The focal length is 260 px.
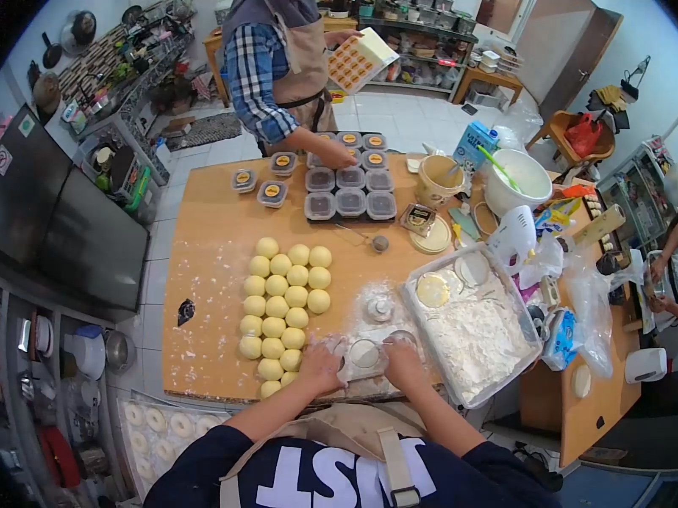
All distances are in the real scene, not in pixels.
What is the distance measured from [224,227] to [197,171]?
0.278m

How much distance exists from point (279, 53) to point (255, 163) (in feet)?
1.198

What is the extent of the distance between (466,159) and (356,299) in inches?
21.97

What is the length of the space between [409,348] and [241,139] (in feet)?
6.353

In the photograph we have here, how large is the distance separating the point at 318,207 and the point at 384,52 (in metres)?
0.702

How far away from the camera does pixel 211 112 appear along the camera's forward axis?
6.021ft

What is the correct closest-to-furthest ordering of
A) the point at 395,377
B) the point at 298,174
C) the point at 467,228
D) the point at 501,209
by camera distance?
the point at 395,377 → the point at 501,209 → the point at 467,228 → the point at 298,174

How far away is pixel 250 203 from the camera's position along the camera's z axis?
71.8 cm

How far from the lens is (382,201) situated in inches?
26.86

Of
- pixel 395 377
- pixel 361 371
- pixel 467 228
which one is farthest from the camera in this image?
pixel 467 228

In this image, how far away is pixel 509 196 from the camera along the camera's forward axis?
1.882 ft

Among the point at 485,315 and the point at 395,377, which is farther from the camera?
the point at 485,315

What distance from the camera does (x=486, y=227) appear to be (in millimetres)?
699

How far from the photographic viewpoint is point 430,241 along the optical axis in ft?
2.220

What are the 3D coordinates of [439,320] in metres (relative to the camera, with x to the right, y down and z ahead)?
(0.244, 0.162, 0.585)

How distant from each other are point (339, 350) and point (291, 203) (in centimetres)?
42.9

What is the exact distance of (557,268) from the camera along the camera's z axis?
21.66 inches

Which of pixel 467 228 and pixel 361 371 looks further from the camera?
pixel 467 228

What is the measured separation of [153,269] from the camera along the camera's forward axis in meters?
1.433

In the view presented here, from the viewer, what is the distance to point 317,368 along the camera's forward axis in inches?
19.01

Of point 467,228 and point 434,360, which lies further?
point 467,228

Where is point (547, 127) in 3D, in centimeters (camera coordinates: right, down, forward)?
(191.1, -121.2, 162.8)

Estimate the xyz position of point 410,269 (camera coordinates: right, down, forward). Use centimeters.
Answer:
(18.6, 3.9, 66.1)
